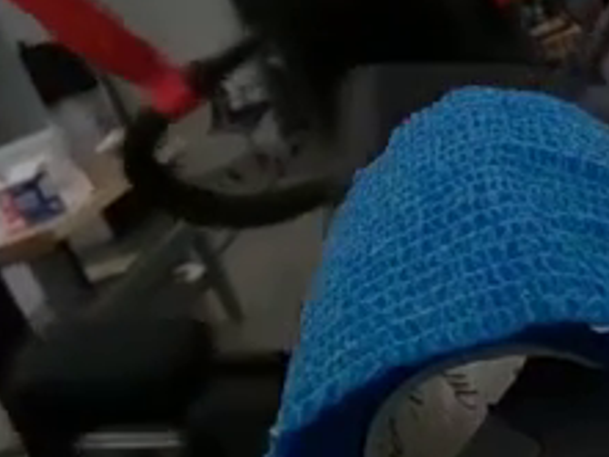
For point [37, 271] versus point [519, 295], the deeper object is point [37, 271].
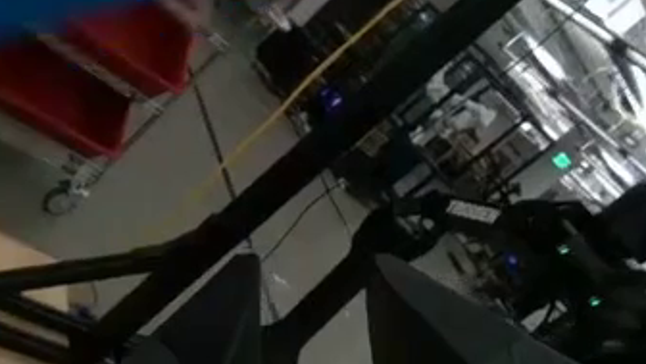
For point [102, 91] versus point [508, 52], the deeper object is point [508, 52].
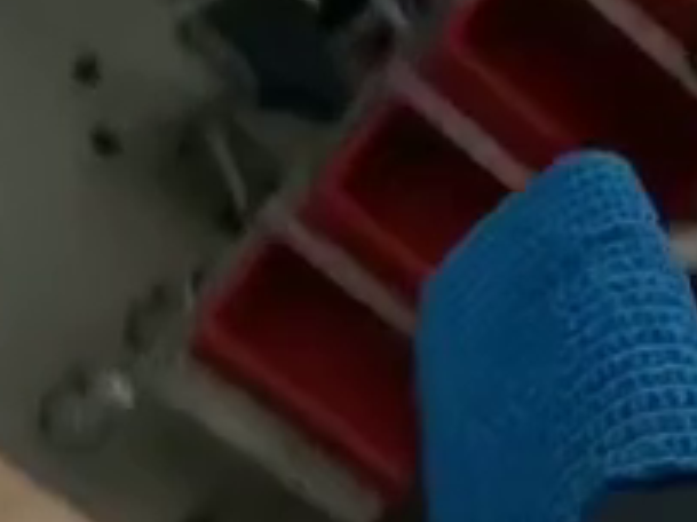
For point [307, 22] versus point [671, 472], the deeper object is point [307, 22].
